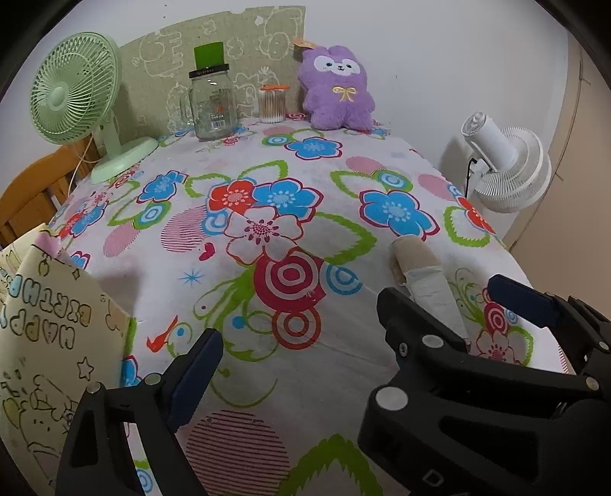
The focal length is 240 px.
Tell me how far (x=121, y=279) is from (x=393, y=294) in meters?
0.209

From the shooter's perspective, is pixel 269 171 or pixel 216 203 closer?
pixel 216 203

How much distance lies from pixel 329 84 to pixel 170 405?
0.464 meters

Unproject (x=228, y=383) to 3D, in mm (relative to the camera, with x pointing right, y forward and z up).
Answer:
(-44, 115, -65)

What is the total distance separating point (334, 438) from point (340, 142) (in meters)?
0.368

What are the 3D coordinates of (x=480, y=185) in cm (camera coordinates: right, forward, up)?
(47.3, 48.7, 22.4)

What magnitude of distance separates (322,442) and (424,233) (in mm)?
184

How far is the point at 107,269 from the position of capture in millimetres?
164

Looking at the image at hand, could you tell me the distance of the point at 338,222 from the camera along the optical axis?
0.658 feet

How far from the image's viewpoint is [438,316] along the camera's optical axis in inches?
4.95

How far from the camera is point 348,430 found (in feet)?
0.327

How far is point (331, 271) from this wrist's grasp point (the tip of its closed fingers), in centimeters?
5.0

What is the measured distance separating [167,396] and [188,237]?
0.516 ft

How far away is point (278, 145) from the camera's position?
316 millimetres

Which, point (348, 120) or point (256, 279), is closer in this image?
point (256, 279)

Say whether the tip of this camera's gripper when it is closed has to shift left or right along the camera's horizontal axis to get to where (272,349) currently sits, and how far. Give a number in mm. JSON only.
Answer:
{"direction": "left", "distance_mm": 20}

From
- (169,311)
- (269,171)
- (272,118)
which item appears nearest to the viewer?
(169,311)

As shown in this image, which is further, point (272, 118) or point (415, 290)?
point (272, 118)

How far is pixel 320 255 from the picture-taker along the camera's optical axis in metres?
0.176

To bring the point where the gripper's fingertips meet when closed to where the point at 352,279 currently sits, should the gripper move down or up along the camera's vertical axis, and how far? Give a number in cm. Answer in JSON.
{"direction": "up", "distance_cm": 2.6}

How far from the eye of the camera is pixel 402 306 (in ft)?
0.286

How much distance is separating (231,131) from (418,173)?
32.1 cm

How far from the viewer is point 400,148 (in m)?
0.329

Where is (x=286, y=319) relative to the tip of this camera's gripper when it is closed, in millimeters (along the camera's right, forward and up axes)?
(-13, 12, 2)

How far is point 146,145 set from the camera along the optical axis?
0.345 meters

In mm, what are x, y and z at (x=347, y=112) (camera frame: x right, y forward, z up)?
(70, 347, 274)

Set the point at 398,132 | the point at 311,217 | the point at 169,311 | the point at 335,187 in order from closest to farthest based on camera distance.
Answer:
1. the point at 169,311
2. the point at 311,217
3. the point at 335,187
4. the point at 398,132
